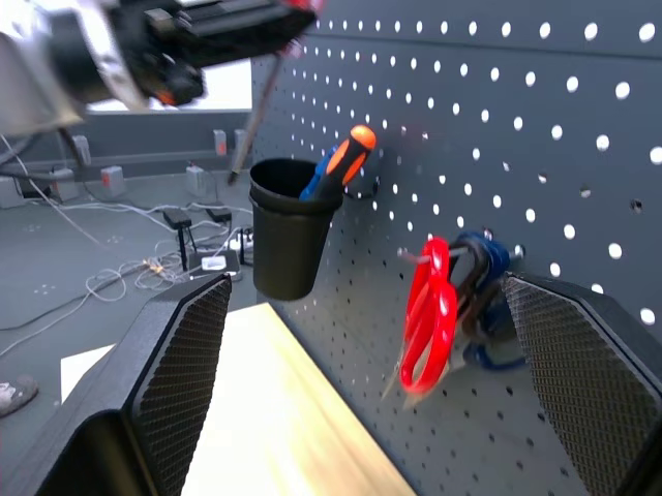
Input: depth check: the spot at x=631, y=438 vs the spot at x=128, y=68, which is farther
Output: That's the spot at x=128, y=68.
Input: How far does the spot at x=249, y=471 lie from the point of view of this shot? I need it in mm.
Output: Looks like 404 mm.
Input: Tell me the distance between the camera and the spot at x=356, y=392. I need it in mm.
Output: Maybe 463 mm.
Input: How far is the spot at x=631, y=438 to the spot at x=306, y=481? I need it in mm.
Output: About 395 mm, straight-line.
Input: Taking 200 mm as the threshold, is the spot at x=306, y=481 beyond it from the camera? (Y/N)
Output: Y.
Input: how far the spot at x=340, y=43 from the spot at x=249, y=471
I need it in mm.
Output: Roughly 414 mm.
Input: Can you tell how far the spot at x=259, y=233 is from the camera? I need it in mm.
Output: Its depth is about 346 mm.
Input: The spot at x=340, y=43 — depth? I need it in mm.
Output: It's about 351 mm away.
